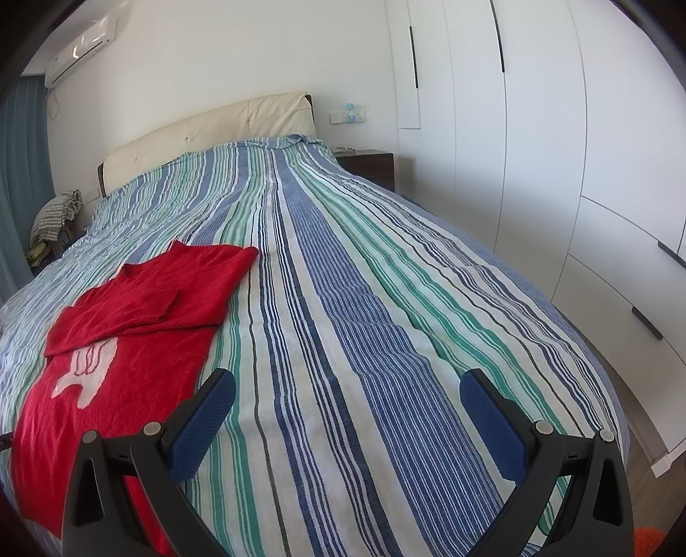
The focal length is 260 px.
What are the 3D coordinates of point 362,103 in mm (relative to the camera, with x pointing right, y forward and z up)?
(121, 1552, 1398)

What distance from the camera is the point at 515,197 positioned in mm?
843

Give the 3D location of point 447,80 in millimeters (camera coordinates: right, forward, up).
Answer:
(528, 953, 1110)

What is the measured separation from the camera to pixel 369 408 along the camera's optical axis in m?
0.160

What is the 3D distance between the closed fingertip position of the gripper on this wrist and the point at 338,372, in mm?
62

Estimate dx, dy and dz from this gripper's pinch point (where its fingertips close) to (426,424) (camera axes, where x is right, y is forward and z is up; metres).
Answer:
(0.049, 0.015, -0.044)

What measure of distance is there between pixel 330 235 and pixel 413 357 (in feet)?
0.760

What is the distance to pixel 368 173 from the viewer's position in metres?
1.515

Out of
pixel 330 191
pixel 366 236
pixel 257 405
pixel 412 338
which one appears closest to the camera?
pixel 257 405

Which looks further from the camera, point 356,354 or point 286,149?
point 286,149

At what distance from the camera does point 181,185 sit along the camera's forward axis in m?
1.132

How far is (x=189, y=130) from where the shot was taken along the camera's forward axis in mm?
1237

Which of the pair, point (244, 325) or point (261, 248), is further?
point (261, 248)

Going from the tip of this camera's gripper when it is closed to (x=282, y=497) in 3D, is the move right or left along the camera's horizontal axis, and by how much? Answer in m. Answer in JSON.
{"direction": "left", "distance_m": 0.037}

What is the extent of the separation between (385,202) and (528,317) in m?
0.321

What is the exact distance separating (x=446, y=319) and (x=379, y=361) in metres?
0.072

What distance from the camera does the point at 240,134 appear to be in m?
1.331

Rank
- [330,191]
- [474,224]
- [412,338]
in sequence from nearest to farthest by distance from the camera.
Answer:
[412,338]
[330,191]
[474,224]

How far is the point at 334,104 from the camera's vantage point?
1518mm

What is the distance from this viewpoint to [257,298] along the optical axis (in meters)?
0.277

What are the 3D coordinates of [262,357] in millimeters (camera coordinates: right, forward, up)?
(-70, 209, -52)

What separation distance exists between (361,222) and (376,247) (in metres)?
0.084

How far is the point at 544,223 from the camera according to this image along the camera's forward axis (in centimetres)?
72.6

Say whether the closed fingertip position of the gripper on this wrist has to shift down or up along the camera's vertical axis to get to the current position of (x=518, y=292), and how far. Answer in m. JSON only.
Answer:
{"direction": "up", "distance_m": 0.039}

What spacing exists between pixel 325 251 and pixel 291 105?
1.551 metres

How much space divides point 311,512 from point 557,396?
0.590ft
